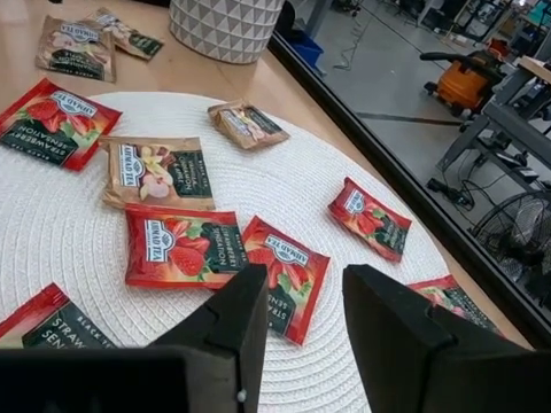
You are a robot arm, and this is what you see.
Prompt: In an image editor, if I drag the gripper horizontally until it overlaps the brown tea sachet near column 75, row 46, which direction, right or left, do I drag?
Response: Left

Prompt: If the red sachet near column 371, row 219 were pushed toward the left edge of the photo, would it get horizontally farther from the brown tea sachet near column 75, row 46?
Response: No

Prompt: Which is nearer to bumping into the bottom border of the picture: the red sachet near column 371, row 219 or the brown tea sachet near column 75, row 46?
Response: The red sachet

